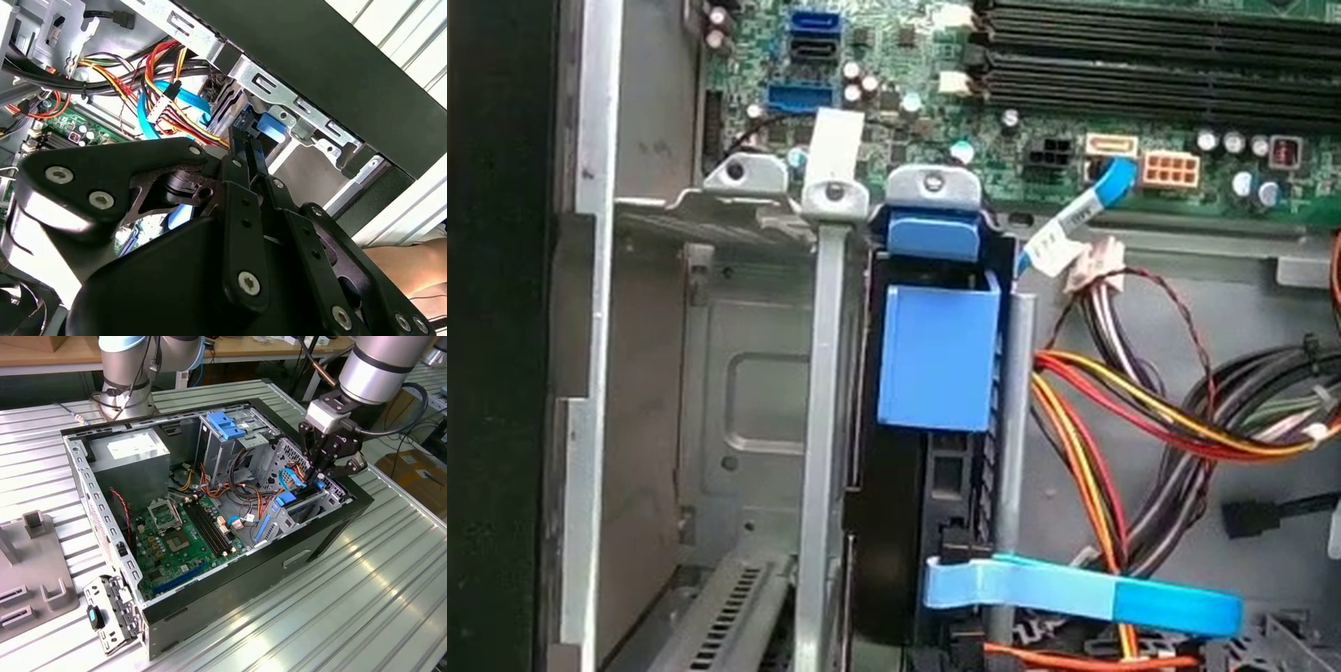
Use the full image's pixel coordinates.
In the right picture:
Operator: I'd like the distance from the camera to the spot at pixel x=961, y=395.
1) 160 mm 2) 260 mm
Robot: 1)
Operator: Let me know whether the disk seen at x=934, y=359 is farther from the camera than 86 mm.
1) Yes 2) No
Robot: 1)
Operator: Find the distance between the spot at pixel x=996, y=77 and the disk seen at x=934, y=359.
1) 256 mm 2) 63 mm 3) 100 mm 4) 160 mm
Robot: 4)
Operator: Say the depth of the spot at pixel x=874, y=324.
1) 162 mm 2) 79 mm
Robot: 1)
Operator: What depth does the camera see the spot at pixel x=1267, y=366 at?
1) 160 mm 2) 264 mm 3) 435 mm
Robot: 2)
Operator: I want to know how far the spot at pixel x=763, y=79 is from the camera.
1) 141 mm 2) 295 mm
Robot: 2)
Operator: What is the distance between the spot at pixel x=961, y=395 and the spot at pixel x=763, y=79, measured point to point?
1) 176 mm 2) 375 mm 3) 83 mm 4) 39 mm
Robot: 1)
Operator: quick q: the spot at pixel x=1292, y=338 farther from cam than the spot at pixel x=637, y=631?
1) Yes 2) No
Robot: 1)
